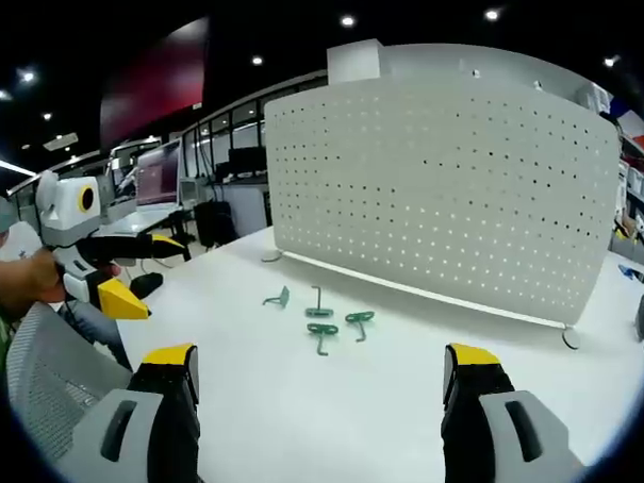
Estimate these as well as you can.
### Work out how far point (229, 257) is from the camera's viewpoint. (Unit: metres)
~0.548 metres

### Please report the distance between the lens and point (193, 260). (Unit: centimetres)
~54.3 centimetres

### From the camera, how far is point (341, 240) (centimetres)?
~44.1 centimetres

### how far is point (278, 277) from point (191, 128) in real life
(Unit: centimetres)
~640.4 centimetres

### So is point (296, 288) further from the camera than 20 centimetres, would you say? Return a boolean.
true

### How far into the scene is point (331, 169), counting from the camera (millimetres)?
~400 millimetres

